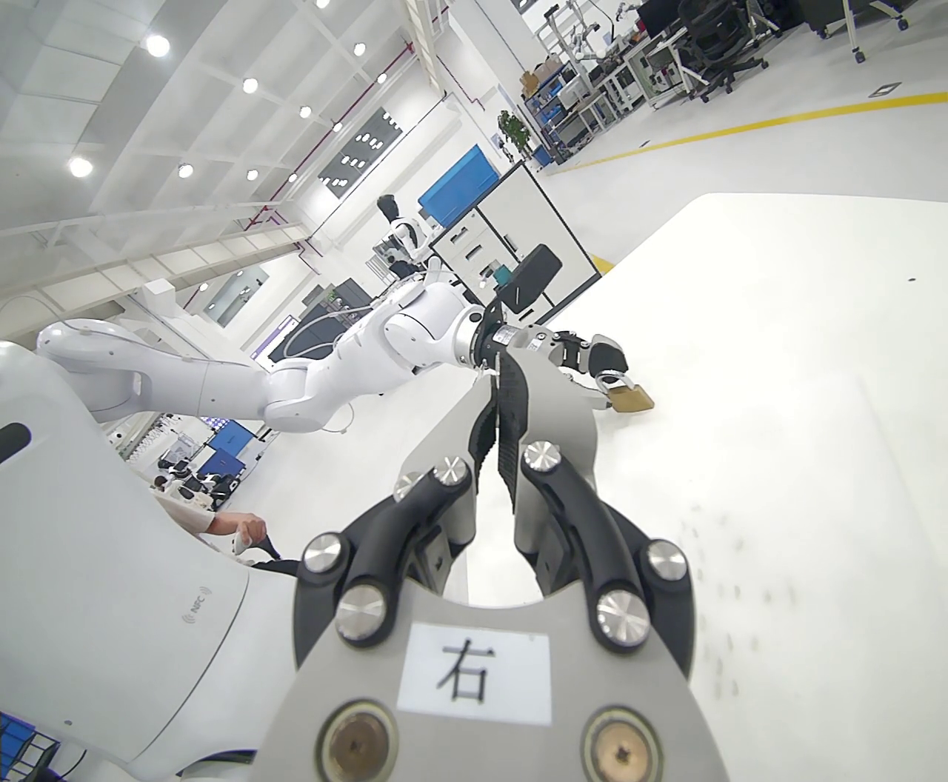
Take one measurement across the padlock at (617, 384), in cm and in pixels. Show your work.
True span ≈ 5.7 cm
Opposite edges: (605, 370), (639, 411)
Span in pixels = √((639 − 605)² + (411 − 370)²) = 53 px
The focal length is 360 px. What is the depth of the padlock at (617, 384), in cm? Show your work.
Distance = focal length × true span / span in pixels = 360 × 5.7 / 53 = 38.7 cm
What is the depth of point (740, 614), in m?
0.203
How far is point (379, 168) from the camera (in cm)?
570.7
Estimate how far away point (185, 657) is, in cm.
29.6
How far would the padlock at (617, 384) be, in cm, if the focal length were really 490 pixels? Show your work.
Distance = focal length × true span / span in pixels = 490 × 5.7 / 53 = 52.7 cm
